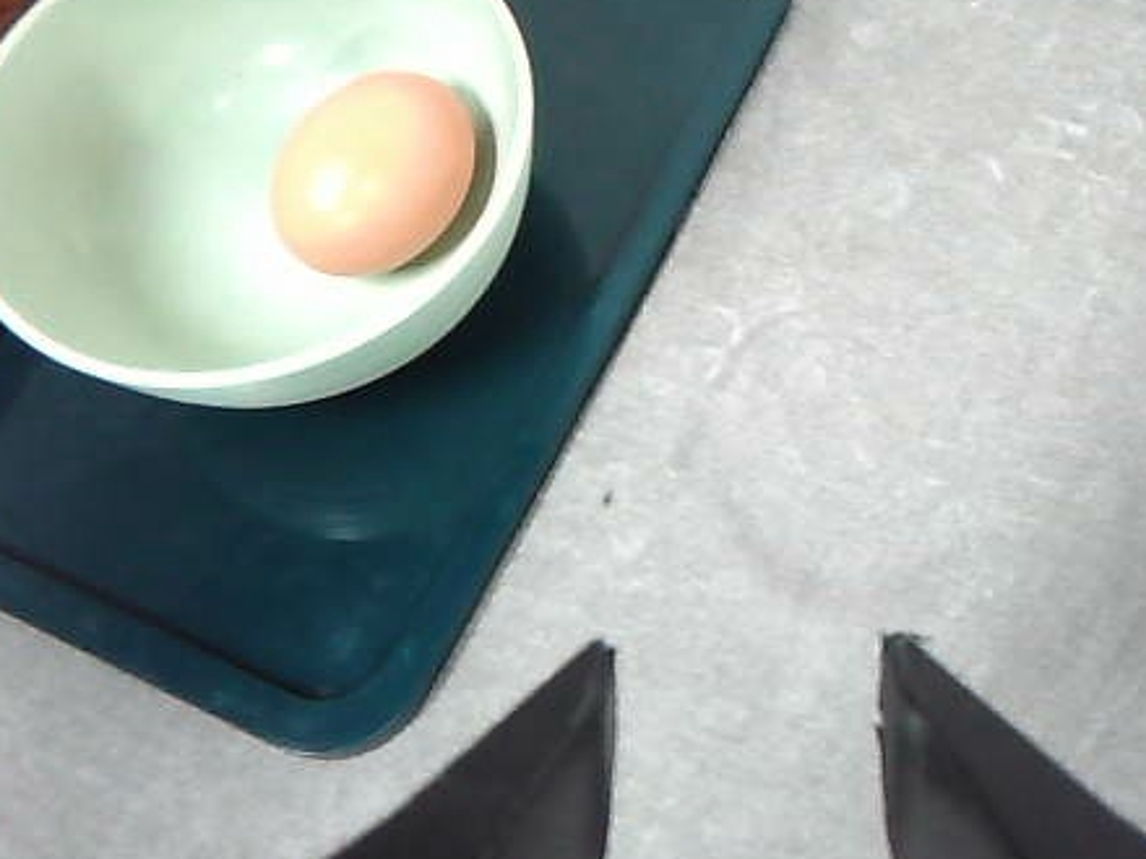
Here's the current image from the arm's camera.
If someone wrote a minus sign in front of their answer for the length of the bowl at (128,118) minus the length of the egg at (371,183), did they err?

Yes

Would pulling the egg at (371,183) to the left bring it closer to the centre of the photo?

No

